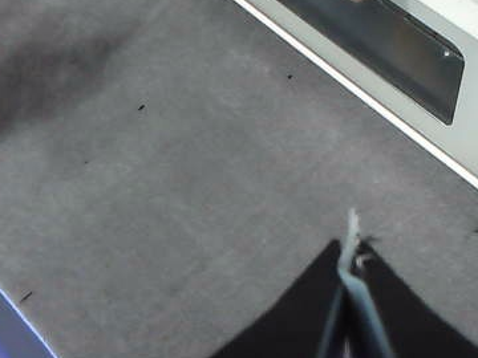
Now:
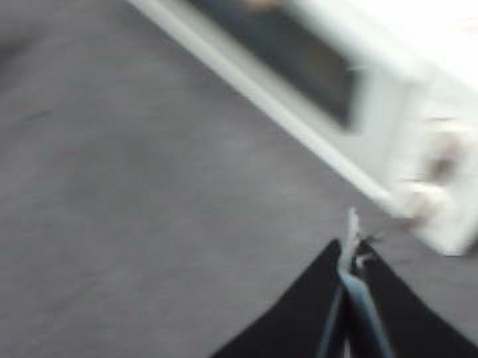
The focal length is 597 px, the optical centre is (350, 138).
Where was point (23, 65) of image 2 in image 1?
[122, 61]
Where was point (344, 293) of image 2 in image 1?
on the gripper
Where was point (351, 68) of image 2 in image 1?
[450, 53]
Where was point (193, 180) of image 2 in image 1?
[286, 171]
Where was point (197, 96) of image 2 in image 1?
[287, 86]
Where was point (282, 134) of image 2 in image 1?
[372, 123]
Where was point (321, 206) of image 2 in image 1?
[415, 196]
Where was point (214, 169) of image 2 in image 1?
[306, 159]
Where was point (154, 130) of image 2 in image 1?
[247, 121]
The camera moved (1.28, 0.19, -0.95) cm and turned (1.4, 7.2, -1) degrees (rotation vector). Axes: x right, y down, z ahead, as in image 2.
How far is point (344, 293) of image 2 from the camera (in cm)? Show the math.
Same point in image 1: it moves with the camera, so can't triangulate
Depth by eye ≈ 10.9 cm
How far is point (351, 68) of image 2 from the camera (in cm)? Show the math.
Same point in image 1: (450, 53)
Lens distortion: small
With the camera's turn undone = (450, 53) rotated by (-1.4, -7.2, 1) degrees = (375, 70)
Shift in x = 375 − 351 = 24 px
Pixels from centre = 375 − 350 = 25 px
Depth = (focal length × move right − pixels from centre × move ahead) ÷ shift = (597 × 1.28 − 25 × (-0.95)) ÷ 24 = (764.16 − (-23.75)) ÷ 24 = 787.91 ÷ 24 = 32.8 cm
